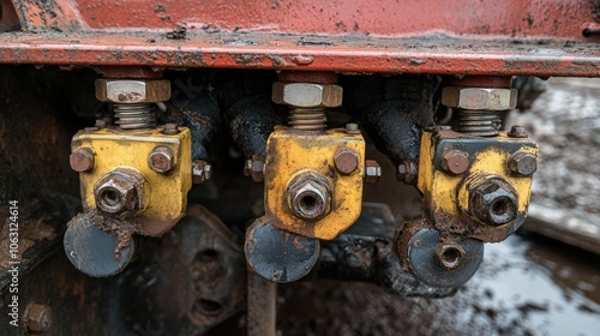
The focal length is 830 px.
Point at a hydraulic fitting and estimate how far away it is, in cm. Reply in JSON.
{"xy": [305, 178], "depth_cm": 60.0}
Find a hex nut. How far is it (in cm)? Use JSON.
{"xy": [479, 99], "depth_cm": 60.4}
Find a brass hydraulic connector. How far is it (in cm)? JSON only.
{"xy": [137, 175], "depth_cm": 60.6}
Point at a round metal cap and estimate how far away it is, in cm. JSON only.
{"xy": [432, 264], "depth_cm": 63.1}
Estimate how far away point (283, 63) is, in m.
0.57
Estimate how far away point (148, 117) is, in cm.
63.7
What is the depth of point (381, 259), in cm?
82.4
